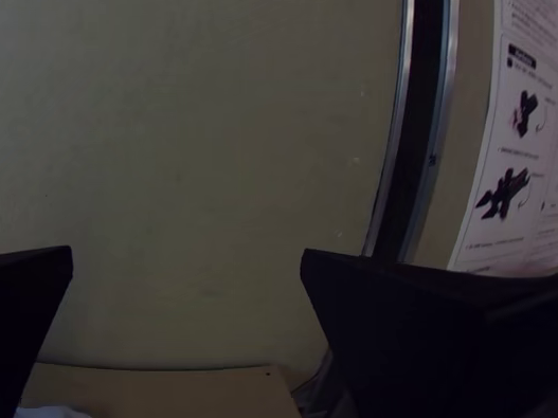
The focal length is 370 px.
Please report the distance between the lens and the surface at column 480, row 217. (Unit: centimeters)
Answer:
63.8 cm
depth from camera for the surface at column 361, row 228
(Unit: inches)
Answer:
21.6 in
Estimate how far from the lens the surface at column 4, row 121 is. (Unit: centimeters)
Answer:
32.2 cm
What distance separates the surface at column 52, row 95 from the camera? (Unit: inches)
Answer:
13.2 in
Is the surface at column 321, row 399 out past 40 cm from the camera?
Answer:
Yes
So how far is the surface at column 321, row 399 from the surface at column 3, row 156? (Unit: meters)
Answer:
0.701 m
